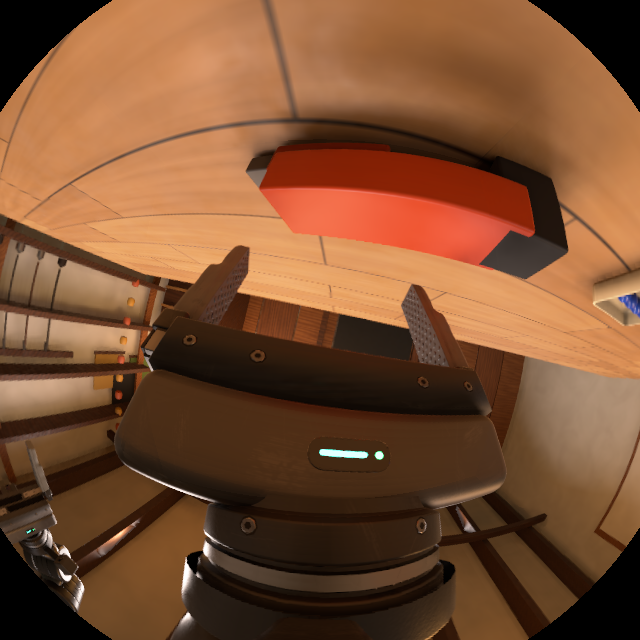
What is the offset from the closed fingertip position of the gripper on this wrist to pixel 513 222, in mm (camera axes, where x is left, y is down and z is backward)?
(-71, -11, 86)

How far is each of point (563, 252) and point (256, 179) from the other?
0.590 feet

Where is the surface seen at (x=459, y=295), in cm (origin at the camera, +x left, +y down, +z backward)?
(-21.0, -3.7, -30.1)

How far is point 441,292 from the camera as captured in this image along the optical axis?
0.313 m

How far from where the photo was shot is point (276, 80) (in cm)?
6.3

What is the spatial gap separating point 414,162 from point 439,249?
5.0 centimetres

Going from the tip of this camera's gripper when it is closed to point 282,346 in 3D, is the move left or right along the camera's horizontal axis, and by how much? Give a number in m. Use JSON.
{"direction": "left", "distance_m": 0.018}

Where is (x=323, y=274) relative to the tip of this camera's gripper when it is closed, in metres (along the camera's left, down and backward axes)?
(0.001, -0.047, -0.231)

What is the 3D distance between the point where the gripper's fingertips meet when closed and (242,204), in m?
0.124

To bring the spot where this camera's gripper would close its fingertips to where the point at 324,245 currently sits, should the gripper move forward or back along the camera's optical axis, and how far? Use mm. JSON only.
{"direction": "forward", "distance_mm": 110}

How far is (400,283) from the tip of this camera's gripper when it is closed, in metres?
0.213

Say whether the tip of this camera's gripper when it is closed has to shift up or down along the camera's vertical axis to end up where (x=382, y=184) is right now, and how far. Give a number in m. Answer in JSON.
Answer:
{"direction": "up", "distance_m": 0.027}

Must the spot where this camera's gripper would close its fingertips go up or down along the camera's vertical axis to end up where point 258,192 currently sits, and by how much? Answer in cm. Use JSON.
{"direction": "up", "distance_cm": 7.9}

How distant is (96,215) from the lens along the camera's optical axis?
22.8 cm

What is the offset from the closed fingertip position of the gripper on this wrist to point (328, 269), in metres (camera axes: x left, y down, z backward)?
(-0.006, -0.049, -0.198)

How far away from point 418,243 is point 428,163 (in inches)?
1.76

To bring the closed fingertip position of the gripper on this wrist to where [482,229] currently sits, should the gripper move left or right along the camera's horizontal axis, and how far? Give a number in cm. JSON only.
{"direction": "right", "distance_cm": 6.3}

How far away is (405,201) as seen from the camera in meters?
0.081

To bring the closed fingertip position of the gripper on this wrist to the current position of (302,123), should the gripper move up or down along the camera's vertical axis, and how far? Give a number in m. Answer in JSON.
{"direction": "up", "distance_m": 0.077}

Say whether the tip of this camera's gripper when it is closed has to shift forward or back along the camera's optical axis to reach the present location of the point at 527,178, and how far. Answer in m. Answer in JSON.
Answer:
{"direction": "back", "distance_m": 0.085}
